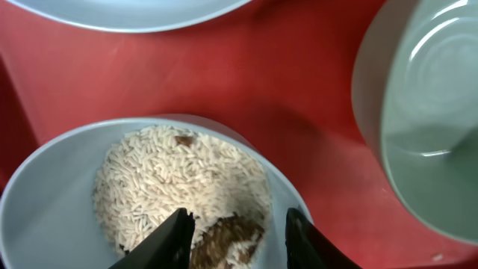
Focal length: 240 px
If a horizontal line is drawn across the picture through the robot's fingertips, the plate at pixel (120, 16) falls above it.
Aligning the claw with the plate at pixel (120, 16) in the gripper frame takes 0.05m to the left and 0.07m up.
